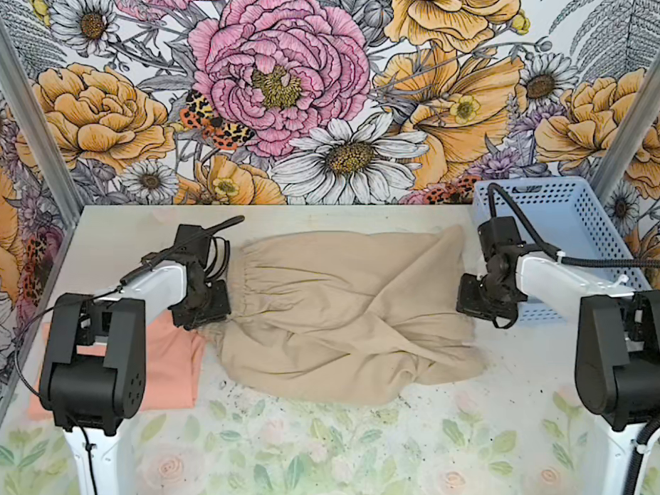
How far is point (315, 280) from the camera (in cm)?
106.3
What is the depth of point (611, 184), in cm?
118.4
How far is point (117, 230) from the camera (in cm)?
121.2
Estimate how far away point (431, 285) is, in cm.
109.0
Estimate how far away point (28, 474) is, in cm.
86.1
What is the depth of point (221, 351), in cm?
96.2
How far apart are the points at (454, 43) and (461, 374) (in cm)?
59.7
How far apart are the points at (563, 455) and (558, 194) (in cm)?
58.7
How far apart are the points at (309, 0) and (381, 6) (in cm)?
12.5
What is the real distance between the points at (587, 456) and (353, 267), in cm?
56.7
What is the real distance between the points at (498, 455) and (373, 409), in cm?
21.2
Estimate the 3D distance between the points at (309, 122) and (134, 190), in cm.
44.0
